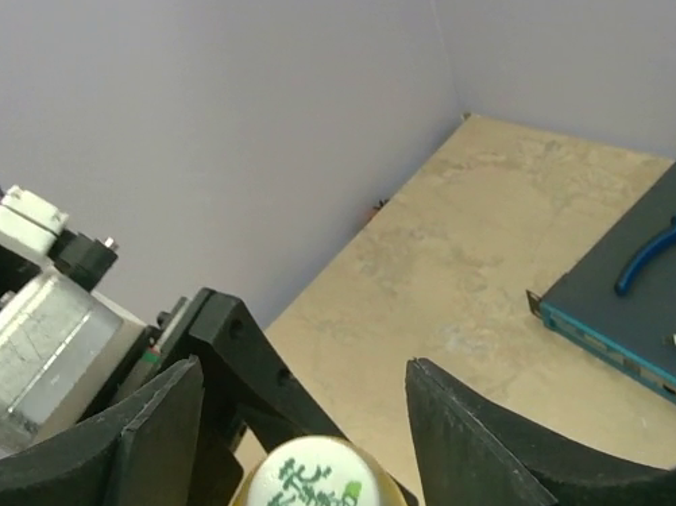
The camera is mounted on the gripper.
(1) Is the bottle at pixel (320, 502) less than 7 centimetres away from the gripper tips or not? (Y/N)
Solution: Y.
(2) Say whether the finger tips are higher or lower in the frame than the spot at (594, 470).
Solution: Higher.
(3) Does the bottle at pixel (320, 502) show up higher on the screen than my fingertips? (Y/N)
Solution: N.
